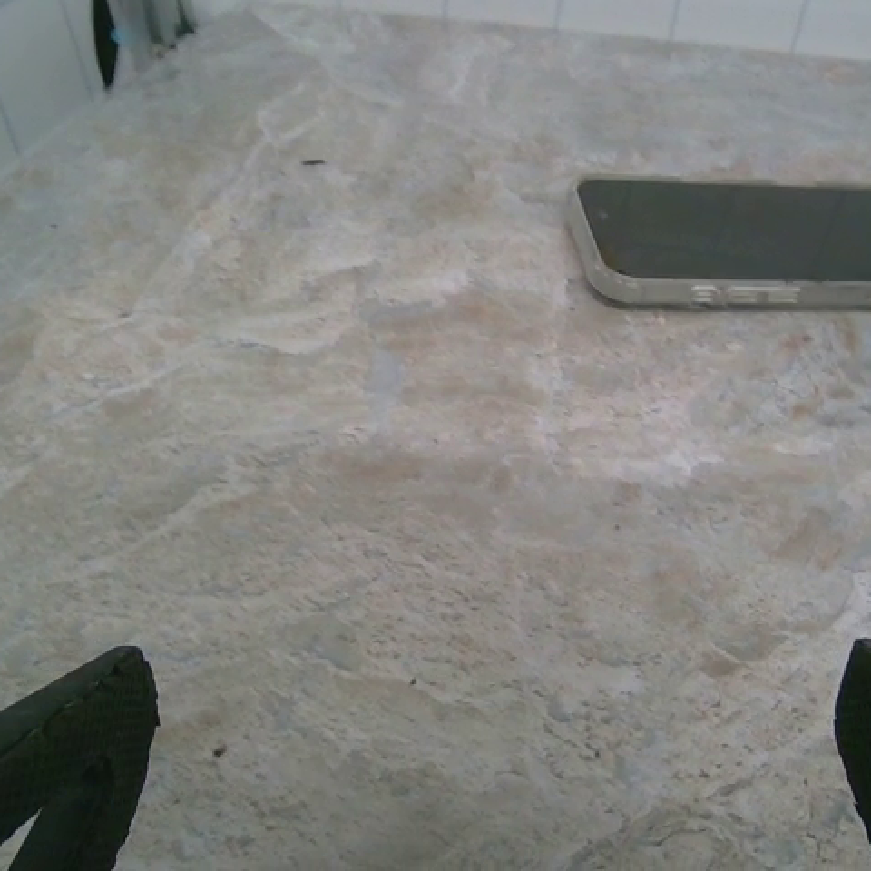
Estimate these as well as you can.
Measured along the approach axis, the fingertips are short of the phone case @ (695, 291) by 167 millimetres.
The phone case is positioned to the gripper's right.
